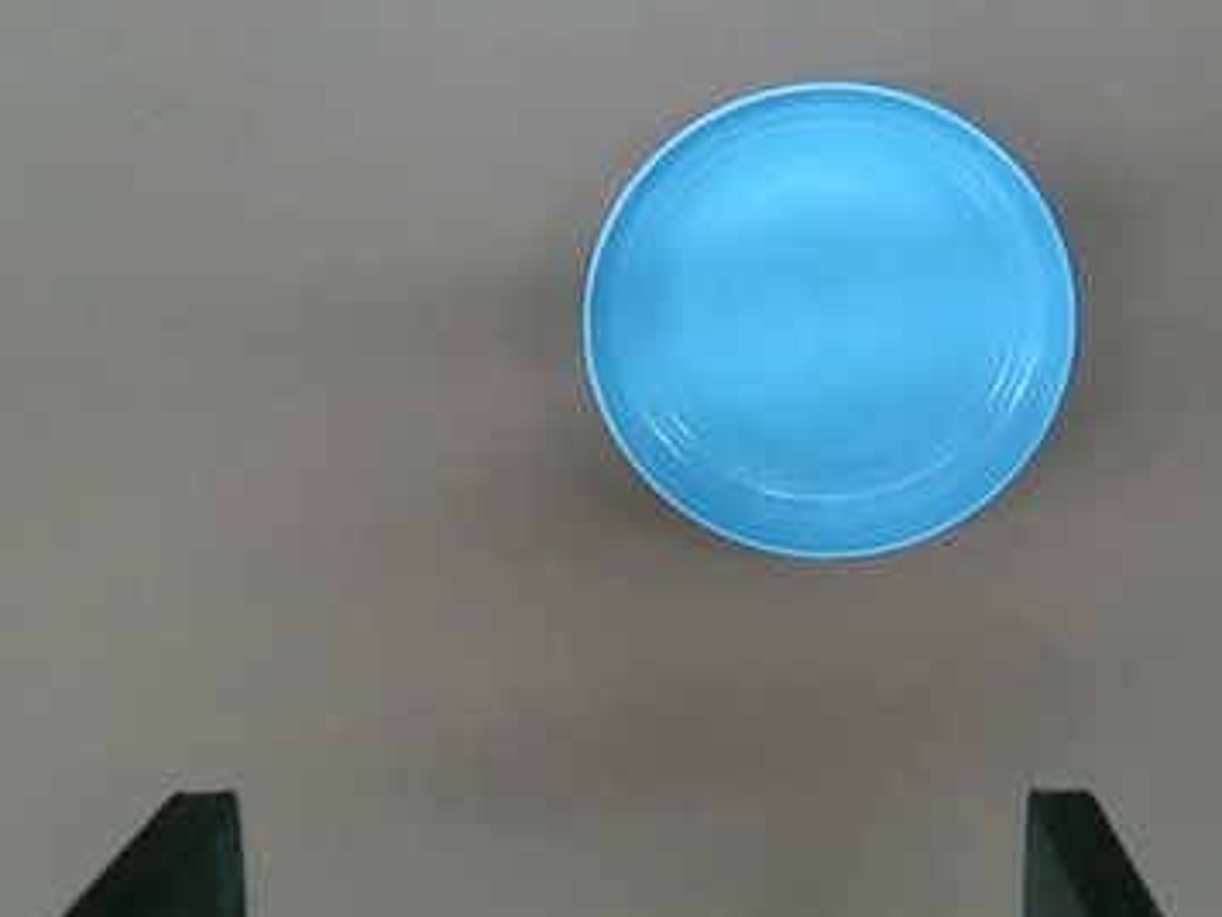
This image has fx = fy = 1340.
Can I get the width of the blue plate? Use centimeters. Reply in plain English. The real width of the blue plate is roughly 19.7 cm.
